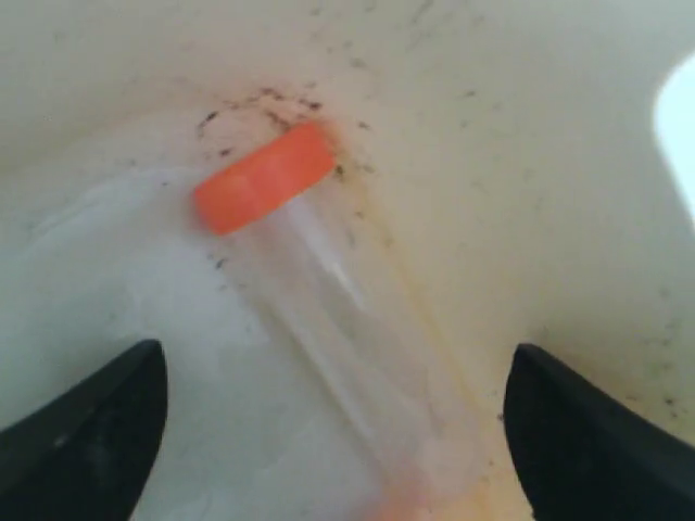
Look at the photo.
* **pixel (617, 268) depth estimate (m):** 0.095
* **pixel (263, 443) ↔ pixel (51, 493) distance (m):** 0.065
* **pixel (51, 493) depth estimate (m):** 0.074
